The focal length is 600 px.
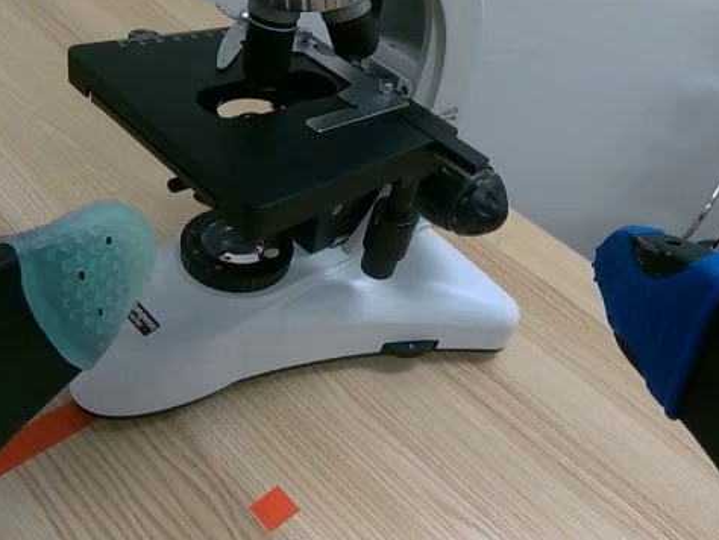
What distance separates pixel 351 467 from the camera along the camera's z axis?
0.372m

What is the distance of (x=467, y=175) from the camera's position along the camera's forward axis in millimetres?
300

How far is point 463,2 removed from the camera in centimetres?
30.1

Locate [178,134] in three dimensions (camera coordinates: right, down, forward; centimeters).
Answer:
(-7.5, -5.7, 25.2)

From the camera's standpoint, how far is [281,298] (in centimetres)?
36.4

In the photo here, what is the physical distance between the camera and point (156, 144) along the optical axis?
0.258 m

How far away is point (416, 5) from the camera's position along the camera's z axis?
1.054 feet

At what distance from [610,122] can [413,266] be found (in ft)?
3.680

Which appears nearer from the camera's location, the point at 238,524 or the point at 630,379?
the point at 238,524

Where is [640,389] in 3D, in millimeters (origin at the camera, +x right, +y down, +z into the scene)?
(234, 100, 478)

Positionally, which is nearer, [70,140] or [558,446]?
[558,446]

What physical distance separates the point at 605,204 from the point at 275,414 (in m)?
1.288

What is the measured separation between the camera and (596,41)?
1248 millimetres

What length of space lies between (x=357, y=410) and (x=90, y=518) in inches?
6.36

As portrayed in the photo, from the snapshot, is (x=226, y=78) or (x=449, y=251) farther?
(x=449, y=251)

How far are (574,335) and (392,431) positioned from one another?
0.204 m

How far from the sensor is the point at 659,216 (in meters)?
1.406

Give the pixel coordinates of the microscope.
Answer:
(304, 222)
